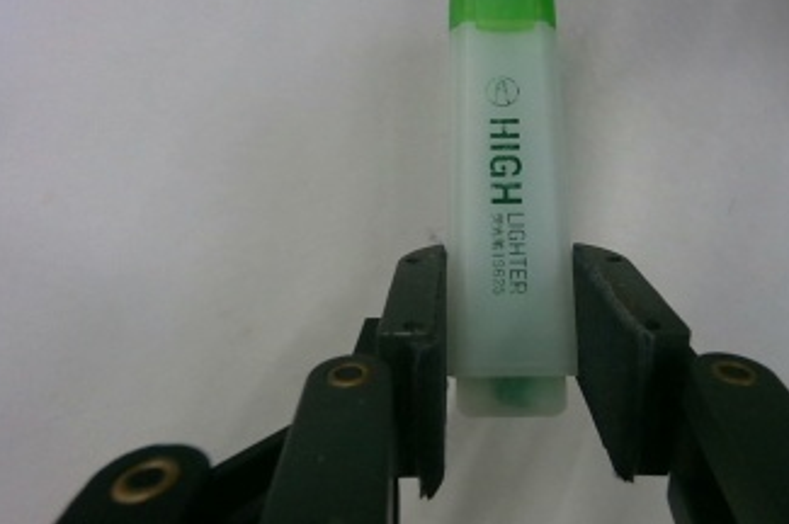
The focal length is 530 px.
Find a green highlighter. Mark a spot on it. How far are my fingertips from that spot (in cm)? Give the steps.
Where the fingertips would meet: at (511, 287), depth ≈ 11.4 cm
Green highlighter: at (511, 282), depth ≈ 8.5 cm
Forward = object depth − fingertip depth = 8.5 − 11.4 = -2.9 cm
Right of the fingertips ≈ -0.2 cm
Down from the fingertips ≈ -0.3 cm
Straight-line distance = √(forward² + right² + down²) = √((-2.9)² + (-0.2)² + (-0.3)²) = 2.9 cm
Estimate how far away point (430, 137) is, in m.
0.167
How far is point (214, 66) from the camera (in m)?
0.179
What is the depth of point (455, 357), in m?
0.084
